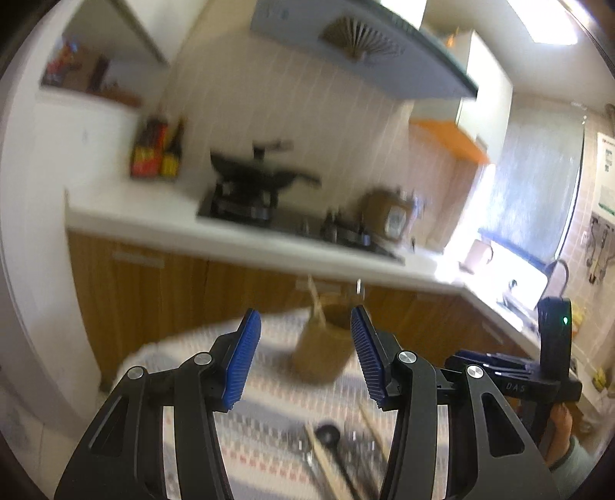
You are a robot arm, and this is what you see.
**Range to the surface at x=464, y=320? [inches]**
It's 35.4 inches away.

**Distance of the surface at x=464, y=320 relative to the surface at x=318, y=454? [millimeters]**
They're about 979 millimeters apart.

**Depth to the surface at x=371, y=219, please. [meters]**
Its depth is about 1.122 meters.

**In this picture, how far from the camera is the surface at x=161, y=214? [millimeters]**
Its depth is about 490 millimeters.

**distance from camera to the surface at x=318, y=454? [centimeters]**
About 23.5 centimeters from the camera.

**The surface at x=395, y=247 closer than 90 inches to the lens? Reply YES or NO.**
YES.

